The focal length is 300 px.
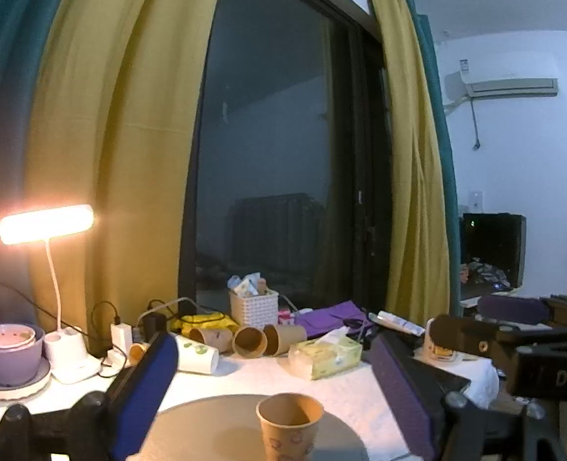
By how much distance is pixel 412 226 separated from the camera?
1199mm

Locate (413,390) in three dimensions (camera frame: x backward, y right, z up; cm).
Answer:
(-7.7, 4.1, -4.8)

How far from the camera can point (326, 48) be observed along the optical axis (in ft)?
4.062

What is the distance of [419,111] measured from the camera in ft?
4.110

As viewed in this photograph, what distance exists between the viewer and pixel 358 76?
1.306m

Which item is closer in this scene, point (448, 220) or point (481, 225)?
point (448, 220)

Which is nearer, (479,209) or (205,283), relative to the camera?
(205,283)

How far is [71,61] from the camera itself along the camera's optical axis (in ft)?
1.311

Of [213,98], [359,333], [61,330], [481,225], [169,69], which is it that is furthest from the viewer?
[481,225]

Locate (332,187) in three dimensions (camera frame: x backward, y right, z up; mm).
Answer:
(-1301, 214, 190)

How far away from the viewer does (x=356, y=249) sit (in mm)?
1291

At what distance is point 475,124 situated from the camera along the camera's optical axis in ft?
6.086

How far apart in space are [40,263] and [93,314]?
6.28 inches

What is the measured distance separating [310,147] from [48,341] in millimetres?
1082

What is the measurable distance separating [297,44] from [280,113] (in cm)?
36.8

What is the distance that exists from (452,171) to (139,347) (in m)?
1.357

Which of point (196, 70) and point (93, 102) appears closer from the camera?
point (93, 102)

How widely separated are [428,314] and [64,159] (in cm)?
133.9

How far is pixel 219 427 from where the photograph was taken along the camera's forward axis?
34.6 centimetres

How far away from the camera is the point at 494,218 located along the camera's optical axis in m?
1.570

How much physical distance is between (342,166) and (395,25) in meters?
0.840

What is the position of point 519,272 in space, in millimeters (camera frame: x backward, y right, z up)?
(-1420, 1459, -210)

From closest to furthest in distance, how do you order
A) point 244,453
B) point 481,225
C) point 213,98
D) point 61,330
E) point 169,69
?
1. point 244,453
2. point 61,330
3. point 169,69
4. point 213,98
5. point 481,225
